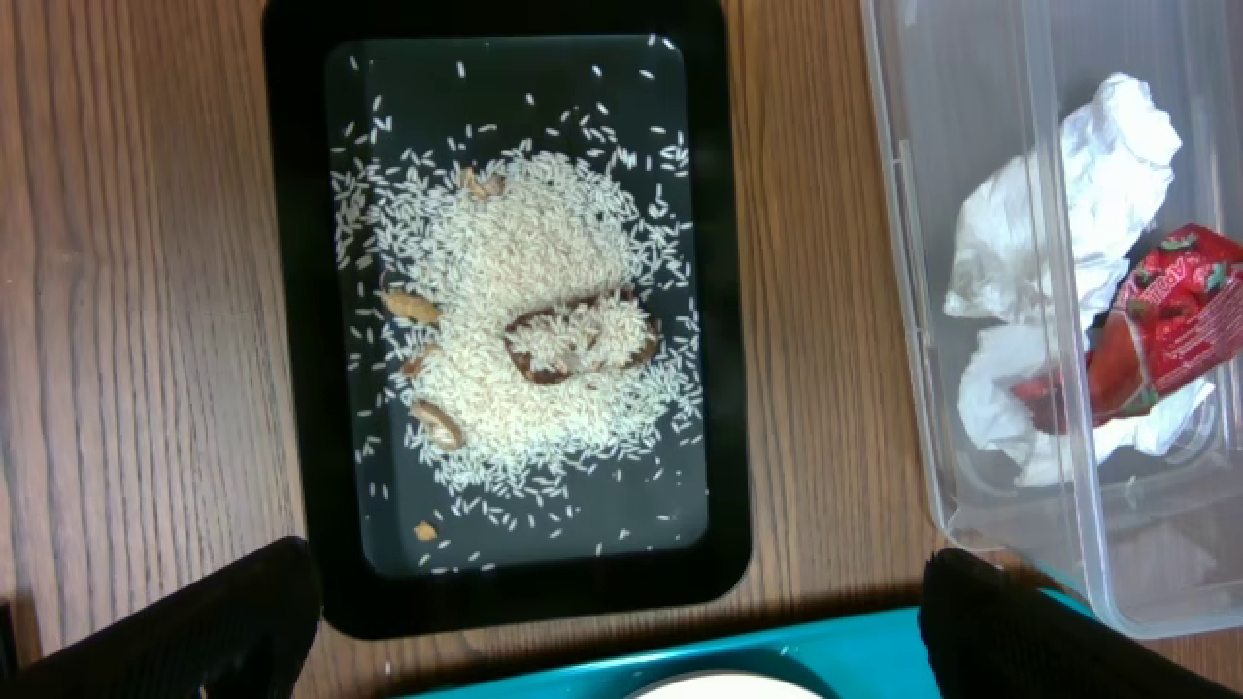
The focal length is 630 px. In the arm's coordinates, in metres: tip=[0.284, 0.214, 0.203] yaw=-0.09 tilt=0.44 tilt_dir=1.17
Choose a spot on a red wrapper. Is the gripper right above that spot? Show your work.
Red wrapper: pixel (1172, 336)
Where the gripper would land: (558, 406)
Gap right in the image ≈ 0.292 m
Gap up in the image ≈ 0.037 m
Image right, in the arm's axes = (cos(yaw), sin(yaw)) = (cos(-0.09), sin(-0.09)) = (0.996, -0.090)
Image up, in the arm's axes = (-sin(yaw), cos(yaw)) = (0.090, 0.996)
Move = gap right * image right + gap up * image up = 0.292 * (0.996, -0.090) + 0.037 * (0.090, 0.996) = (0.294, 0.011) m
Goal = tip + move = (0.284, 0.214) + (0.294, 0.011) = (0.578, 0.225) m
Distance to move = sqrt(0.294^2 + 0.011^2) = 0.294 m
Lined up (within 0.02 m)? 0.294 >= 0.02, so no
